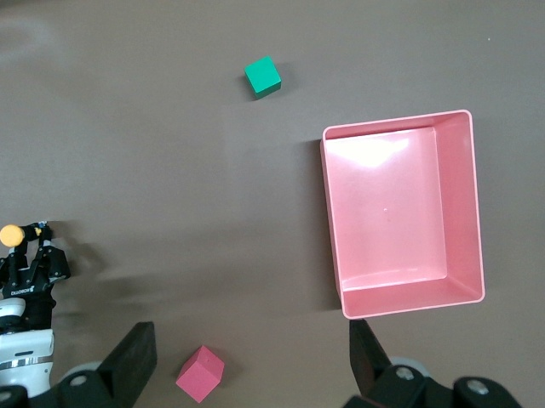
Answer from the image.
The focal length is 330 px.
### If the robot grabbed at the view's centre and missed the pink bin at (400,178), on which side of the pink bin at (400,178) did that attempt land, right or left?
(A) left (B) right
(A)

### Viewed upside down, would the pink cube at (199,377) look lower in the photo than the green cube at (261,74)?
(A) no (B) yes
(A)

### In top-left-origin pixel coordinates, would checking whether the y of the green cube at (261,74) exceeds the y of the pink cube at (199,377) return true?
(A) no (B) yes
(A)

